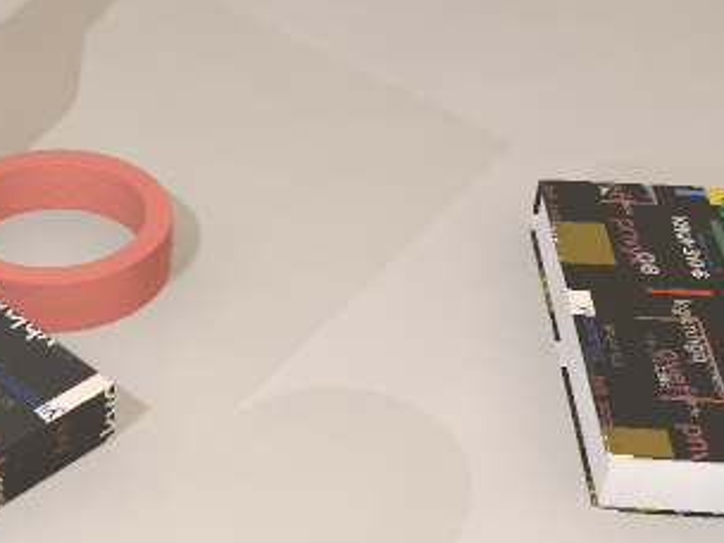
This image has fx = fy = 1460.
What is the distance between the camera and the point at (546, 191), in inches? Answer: 24.2 in
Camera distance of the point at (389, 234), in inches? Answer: 24.7 in
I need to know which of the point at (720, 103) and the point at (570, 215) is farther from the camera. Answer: the point at (720, 103)
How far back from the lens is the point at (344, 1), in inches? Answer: 31.7 in
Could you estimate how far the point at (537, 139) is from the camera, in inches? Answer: 27.6 in
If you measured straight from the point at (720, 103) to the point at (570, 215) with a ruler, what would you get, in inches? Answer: 6.9 in
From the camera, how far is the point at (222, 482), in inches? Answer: 19.5 in
